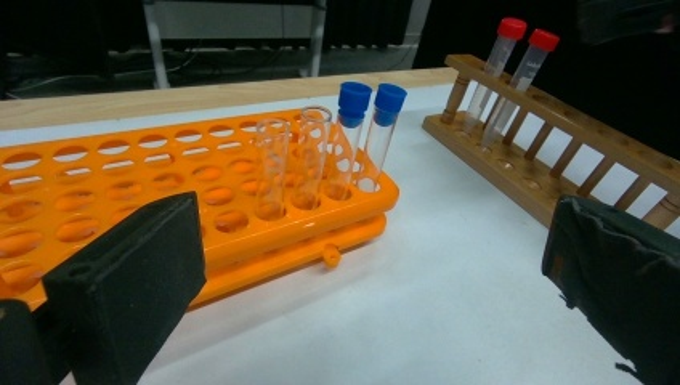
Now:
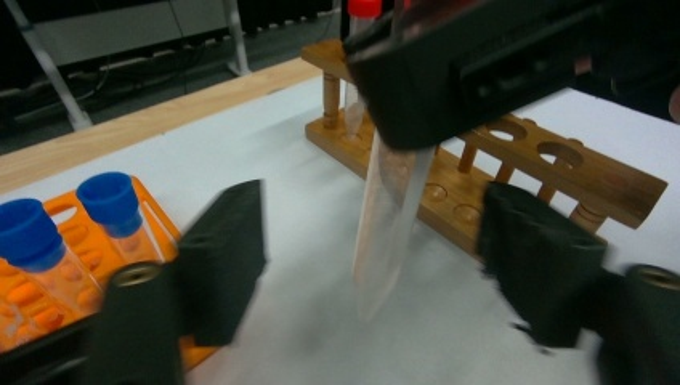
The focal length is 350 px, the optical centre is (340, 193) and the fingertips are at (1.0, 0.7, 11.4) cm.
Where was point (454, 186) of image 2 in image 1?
[547, 184]
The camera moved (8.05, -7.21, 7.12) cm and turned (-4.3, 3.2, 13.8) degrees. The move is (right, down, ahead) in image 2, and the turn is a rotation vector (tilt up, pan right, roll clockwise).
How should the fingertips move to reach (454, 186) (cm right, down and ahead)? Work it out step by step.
Match in image 1: (547, 184)
Lens distortion: small
Without the rotation = (547, 184) rotated by (4.3, -3.2, -13.8) degrees = (512, 113)
Shift in y = 113 - 186 = -73 px
Pixels from centre = 113 - 193 = -80 px
Depth = (focal length * move down - pixels from centre * move ahead) / shift = (350 * (-7.21) - (-80) * 7.12) / (-73) = (-2523.5 - (-569.6)) / (-73) = -1953.9 / (-73) = 26.8 cm
Right of the camera = (x - centre x) * depth / focal length = (454 - 340) * 26.8 / 350 = 8.7 cm
Down from the camera = (y - centre y) * depth / focal length = (186 - 193) * 26.8 / 350 = -0.5 cm
Offset = (right, down, depth) - fingertips = (8.7, -0.5, 26.8) - (1.0, 0.7, 11.4) = (7.7, -1.2, 15.4) cm
Between the fingers? no
